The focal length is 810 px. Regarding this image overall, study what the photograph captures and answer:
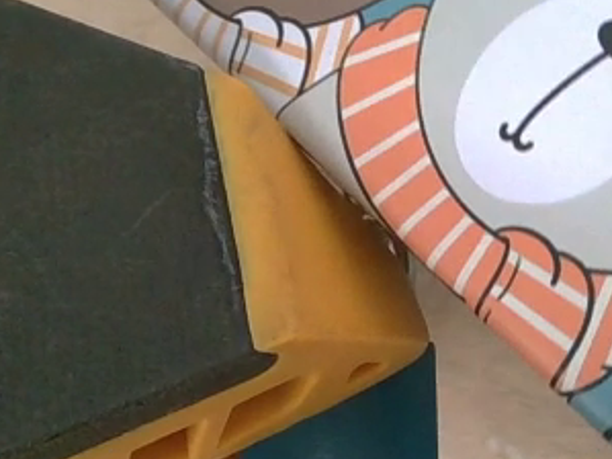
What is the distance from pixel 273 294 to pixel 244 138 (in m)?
0.02

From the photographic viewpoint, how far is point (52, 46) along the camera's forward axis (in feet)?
0.28

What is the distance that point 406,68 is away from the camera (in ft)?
0.26

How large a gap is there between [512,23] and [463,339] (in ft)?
0.29

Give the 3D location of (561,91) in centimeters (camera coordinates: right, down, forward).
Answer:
(2.3, -1.2, 7.2)

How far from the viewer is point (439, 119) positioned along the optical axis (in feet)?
0.25

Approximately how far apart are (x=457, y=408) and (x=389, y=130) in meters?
0.09

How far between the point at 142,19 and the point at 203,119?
0.463ft

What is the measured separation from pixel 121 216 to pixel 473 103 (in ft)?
0.11

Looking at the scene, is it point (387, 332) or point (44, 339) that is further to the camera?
point (387, 332)

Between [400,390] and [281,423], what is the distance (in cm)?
1.8

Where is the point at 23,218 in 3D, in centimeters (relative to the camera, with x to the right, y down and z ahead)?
(-2.4, -0.1, 7.1)

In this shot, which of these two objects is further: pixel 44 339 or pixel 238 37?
pixel 238 37

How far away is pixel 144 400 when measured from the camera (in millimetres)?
65

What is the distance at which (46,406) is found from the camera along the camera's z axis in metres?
0.06

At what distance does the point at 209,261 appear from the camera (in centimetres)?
7.5

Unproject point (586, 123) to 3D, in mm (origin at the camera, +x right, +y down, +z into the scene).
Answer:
(24, -9, 70)

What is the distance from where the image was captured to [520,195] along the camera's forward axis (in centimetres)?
7.2

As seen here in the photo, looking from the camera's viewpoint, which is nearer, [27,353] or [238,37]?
[27,353]

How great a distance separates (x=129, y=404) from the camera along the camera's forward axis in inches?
2.52

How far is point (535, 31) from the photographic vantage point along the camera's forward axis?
7.4 centimetres
